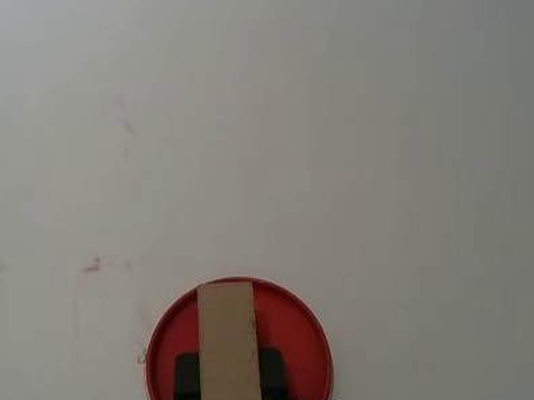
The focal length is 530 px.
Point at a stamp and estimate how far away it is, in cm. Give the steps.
Location: (227, 322)
Endpoints: (199, 362), (258, 358)
Size in the image = √((258 - 199)² + (362 - 358)²) = 59 px
Real size ≈ 1.8 cm
Depth = focal length × real size / size in the image = 530 × 1.8 / 59 = 16.2 cm
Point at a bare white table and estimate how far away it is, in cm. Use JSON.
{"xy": [430, 155], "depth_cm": 24.1}
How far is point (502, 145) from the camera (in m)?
0.241
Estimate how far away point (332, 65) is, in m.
0.270
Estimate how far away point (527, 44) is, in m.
0.270
